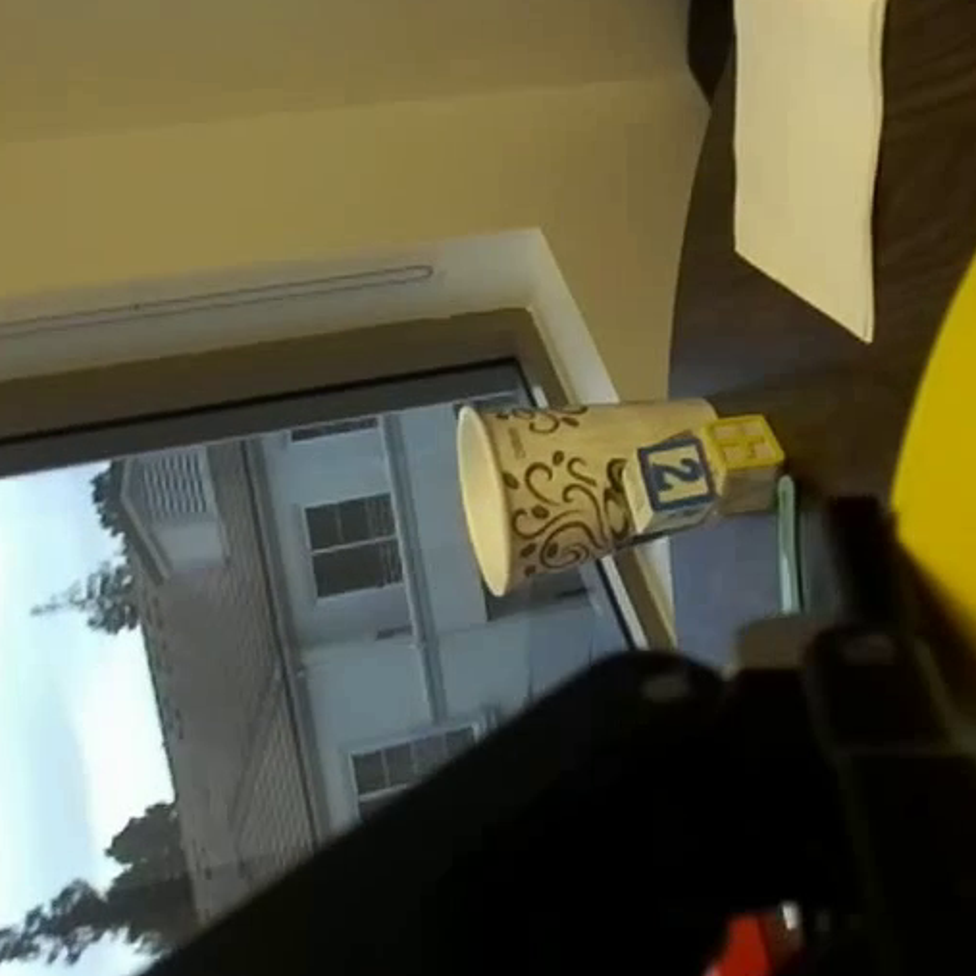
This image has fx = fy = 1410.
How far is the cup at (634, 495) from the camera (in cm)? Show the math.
True span ≈ 14.6 cm
Opposite edges: (464, 501), (770, 492)
Span in the image = √((770 - 464)² + (501 - 492)²) = 306 px
Distance = focal length × true span / span in the image = 1410 × 14.6 / 306 = 67.3 cm
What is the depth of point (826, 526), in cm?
16.2
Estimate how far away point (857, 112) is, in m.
0.489
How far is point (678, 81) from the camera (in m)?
1.996
